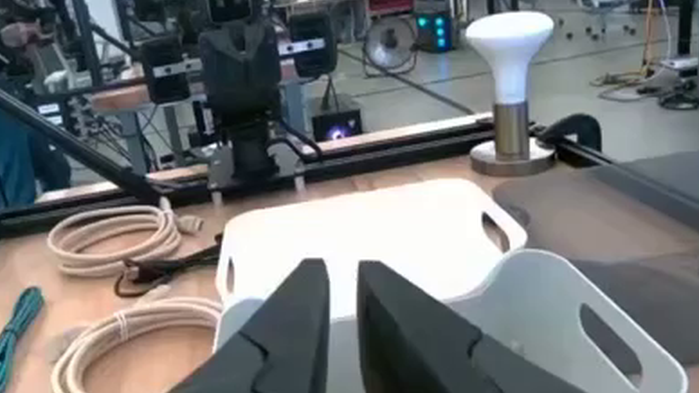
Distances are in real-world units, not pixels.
Q1. Tell me the distance between the spot at pixel (680, 114) and the spot at pixel (440, 152).
A1. about 3.21 m

Q2. Which one is deeper in the image, the spot at pixel (436, 13) or the spot at pixel (49, 381)?
A2. the spot at pixel (436, 13)

Q3. So how far is the spot at pixel (674, 109) from the spot at pixel (49, 381)?
A3. about 3.85 m

Q4. The spot at pixel (609, 118) and the spot at pixel (458, 282): which is further from the camera?
A4. the spot at pixel (609, 118)

